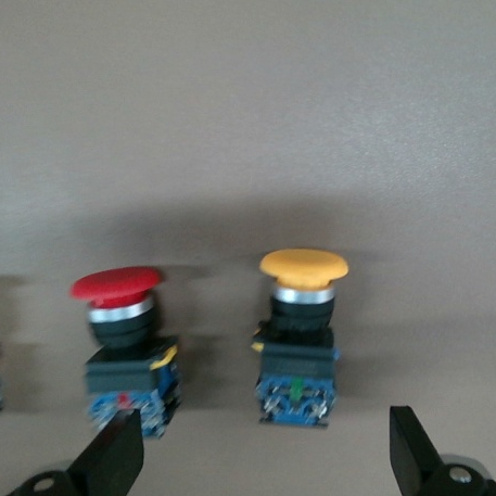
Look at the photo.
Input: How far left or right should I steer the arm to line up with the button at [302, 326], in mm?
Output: 15 to the right
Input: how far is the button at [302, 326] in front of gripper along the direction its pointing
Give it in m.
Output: 0.029
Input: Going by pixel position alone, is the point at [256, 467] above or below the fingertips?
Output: below
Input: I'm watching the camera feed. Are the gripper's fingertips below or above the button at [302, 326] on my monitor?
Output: below
